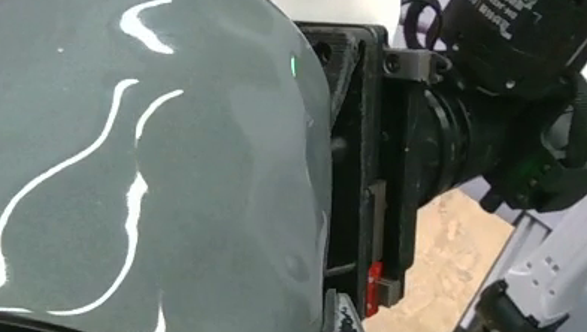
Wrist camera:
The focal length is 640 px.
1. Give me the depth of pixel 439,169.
About 245 mm.
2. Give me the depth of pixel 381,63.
About 198 mm.
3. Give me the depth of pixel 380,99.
About 199 mm.
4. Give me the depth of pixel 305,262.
About 111 mm.
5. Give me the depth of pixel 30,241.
About 82 mm.
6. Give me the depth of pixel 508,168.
About 301 mm.
